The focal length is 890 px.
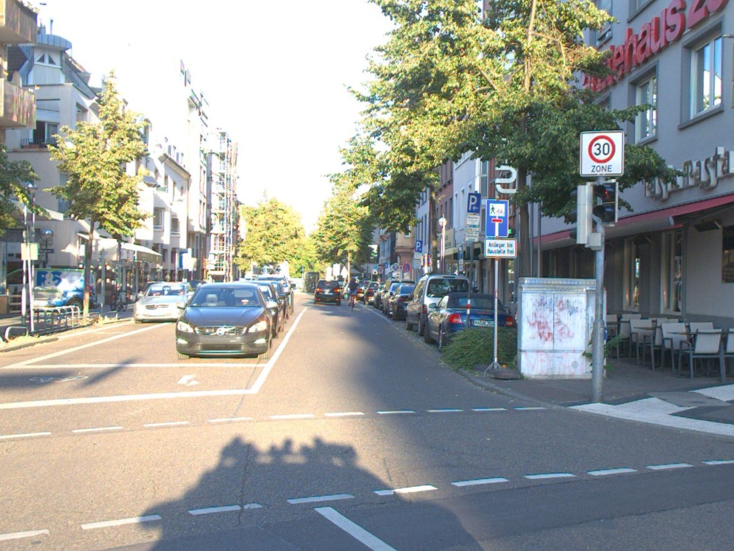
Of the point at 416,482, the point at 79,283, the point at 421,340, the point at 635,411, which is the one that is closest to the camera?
the point at 416,482

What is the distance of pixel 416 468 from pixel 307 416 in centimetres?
293

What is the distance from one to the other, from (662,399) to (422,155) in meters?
7.68

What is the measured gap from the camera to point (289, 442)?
8.41 m

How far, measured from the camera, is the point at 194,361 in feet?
55.2

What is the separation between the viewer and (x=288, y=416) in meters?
10.1

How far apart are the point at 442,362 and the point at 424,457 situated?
979 cm

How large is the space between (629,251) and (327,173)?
44.1 feet

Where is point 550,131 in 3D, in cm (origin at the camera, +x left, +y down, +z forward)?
(-305, -228, 1479)

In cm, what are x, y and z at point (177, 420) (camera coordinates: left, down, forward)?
(205, 149, 972)

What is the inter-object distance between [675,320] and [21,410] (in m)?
11.5

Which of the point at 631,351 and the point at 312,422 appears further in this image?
the point at 631,351

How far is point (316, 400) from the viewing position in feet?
37.7

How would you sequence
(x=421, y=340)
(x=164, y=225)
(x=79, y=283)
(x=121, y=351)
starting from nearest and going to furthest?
1. (x=121, y=351)
2. (x=421, y=340)
3. (x=79, y=283)
4. (x=164, y=225)

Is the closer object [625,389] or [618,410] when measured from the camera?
[618,410]

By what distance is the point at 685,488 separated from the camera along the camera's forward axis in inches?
264

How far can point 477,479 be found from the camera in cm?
696

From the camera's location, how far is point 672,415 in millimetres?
10934

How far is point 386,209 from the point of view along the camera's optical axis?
1290 inches

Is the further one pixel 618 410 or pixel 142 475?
pixel 618 410

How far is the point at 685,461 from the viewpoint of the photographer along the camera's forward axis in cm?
794

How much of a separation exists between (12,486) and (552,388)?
852 cm

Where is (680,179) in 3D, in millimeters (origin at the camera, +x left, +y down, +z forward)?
(-5900, -1720, 16653)
